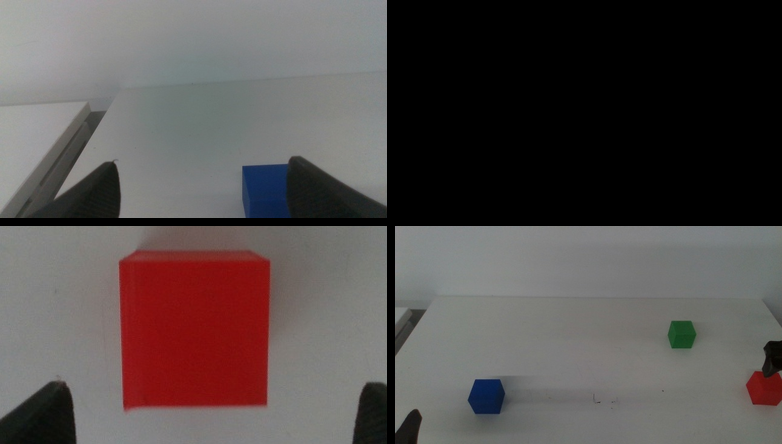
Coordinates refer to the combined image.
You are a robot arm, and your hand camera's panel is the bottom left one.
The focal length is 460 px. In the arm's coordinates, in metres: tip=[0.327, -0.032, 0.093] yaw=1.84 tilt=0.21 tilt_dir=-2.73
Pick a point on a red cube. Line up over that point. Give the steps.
Red cube: at (194, 330)
Spot straight below the gripper: (213, 376)
Gap right in the image ≈ -0.006 m
Gap up in the image ≈ 0.015 m
Image right, in the arm's axes = (cos(yaw), sin(yaw)) = (cos(1.84), sin(1.84)) = (-0.266, 0.964)
Image up, in the arm's axes = (-sin(yaw), cos(yaw)) = (-0.964, -0.266)
Move = gap right * image right + gap up * image up = -0.006 * (-0.266, 0.964) + 0.015 * (-0.964, -0.266) = (-0.013, -0.010) m
New position = tip + move = (0.327, -0.032) + (-0.013, -0.010) = (0.314, -0.042) m
Distance to move = sqrt((-0.013)^2 + (-0.010)^2) = 0.016 m
Lined up before the move (within 0.02 m)? 0.016 < 0.02, so yes
